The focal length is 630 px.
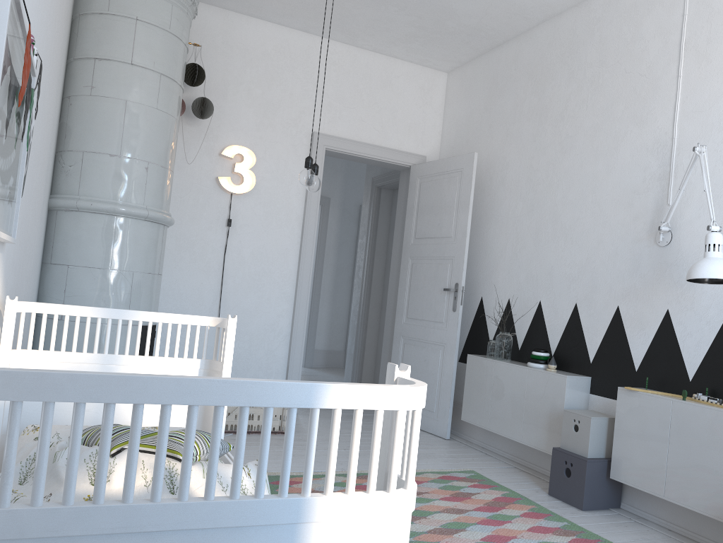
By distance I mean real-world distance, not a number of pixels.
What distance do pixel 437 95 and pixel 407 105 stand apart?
31 cm

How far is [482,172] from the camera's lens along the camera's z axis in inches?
186

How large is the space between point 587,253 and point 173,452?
9.39ft

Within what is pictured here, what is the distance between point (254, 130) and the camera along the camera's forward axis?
4672 mm

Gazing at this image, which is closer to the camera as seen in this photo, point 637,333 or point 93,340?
point 637,333

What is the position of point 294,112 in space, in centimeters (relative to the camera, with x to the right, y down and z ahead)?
(-51, -125, 480)

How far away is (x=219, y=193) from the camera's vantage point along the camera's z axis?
4.57 metres

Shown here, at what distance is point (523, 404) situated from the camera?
3754mm

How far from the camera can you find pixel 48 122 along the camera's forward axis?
2900mm

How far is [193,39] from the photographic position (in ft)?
14.7

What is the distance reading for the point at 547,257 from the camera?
3964 millimetres

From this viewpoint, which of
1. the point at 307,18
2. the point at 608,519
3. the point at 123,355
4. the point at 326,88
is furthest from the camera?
the point at 326,88

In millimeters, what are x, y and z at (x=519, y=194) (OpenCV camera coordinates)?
(1082, -560, 4291)

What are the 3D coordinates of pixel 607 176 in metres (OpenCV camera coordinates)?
(1.41, -0.57, 3.58)

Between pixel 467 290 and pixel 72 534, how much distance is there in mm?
4201

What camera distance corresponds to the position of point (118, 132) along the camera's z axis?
3.65 meters

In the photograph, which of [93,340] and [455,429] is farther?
[455,429]

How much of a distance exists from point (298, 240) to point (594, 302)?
225 cm

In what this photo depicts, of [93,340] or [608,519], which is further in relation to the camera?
[93,340]

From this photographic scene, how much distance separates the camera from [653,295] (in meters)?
3.21

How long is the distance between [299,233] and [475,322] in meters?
1.49

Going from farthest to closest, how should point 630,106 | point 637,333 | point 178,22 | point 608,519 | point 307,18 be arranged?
point 307,18, point 178,22, point 630,106, point 637,333, point 608,519

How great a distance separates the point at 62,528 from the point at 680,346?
9.88 feet
